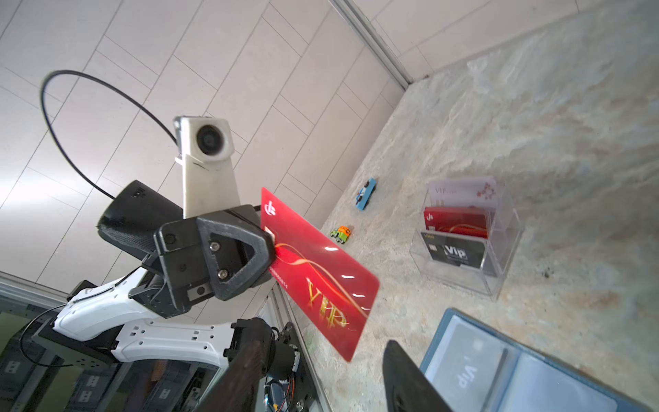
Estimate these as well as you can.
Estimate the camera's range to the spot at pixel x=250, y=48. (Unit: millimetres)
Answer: 621 millimetres
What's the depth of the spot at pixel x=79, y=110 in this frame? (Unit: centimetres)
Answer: 54.9 centimetres
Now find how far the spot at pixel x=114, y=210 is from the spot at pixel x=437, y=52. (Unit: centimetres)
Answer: 75.7 centimetres
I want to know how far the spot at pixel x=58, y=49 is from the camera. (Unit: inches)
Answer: 20.3 inches
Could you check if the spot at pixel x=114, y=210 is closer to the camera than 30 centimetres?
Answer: yes
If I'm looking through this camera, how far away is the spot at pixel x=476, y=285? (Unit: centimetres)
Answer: 29.4 centimetres
